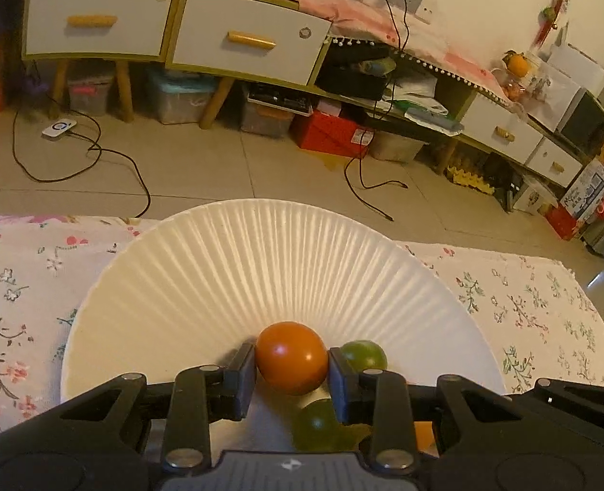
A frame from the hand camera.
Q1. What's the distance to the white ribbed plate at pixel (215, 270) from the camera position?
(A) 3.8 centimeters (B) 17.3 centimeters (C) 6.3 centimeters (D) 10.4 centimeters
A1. (B)

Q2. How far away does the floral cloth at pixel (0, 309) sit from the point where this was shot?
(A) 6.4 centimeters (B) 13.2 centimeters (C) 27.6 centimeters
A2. (B)

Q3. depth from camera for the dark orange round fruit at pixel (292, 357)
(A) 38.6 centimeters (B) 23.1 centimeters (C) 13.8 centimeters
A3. (C)

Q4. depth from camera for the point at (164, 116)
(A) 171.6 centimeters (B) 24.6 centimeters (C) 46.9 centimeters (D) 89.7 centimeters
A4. (D)

